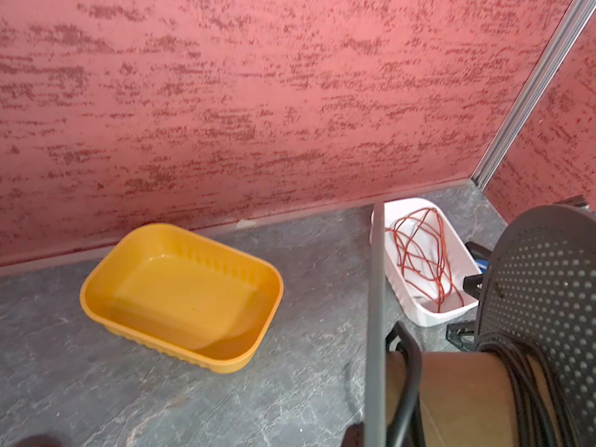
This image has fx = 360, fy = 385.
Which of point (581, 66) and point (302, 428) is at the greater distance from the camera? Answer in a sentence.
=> Of the pair point (581, 66) and point (302, 428), the one farther out is point (581, 66).
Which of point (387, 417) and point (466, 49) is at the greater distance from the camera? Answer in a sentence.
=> Of the pair point (387, 417) and point (466, 49), the one farther out is point (466, 49).
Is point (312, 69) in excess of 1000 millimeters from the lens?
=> No
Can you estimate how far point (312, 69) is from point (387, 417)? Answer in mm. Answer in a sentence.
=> The direct distance between point (387, 417) and point (312, 69) works out to 526 millimeters.
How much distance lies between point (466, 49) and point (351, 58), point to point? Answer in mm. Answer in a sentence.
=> The real-world distance between point (466, 49) and point (351, 58) is approximately 229 millimeters.
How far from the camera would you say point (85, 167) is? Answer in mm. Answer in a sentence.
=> Judging by eye, point (85, 167) is 565 millimeters from the camera.
